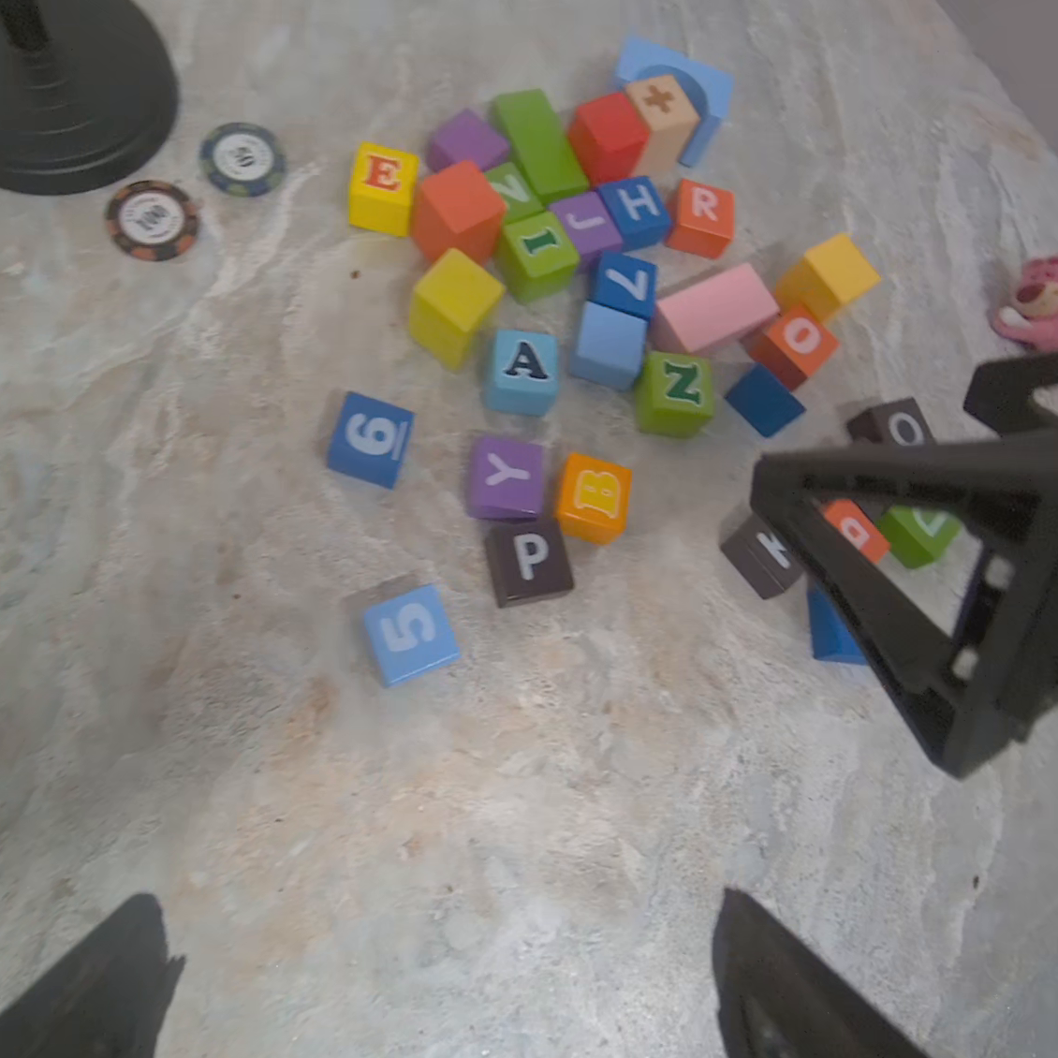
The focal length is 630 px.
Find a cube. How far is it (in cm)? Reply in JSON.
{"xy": [460, 290], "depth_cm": 26.3}
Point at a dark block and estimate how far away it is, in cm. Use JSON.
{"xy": [528, 552], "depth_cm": 25.4}
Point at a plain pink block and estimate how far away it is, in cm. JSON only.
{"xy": [715, 310], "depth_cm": 29.7}
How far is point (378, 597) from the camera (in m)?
0.25
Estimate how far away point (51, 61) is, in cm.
27.7
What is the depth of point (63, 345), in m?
0.26
